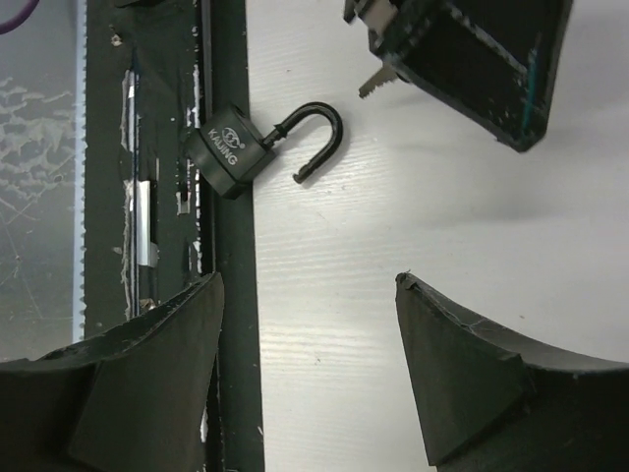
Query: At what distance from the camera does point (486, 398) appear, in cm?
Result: 7.3 centimetres.
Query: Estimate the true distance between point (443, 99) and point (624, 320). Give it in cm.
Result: 17.0 centimetres.
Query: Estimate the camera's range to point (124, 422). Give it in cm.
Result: 7.0 centimetres.
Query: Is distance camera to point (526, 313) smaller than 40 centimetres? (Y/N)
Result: Y.
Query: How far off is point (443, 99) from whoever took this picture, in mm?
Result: 145 millimetres.
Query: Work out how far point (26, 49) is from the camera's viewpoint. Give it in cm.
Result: 37.0 centimetres.
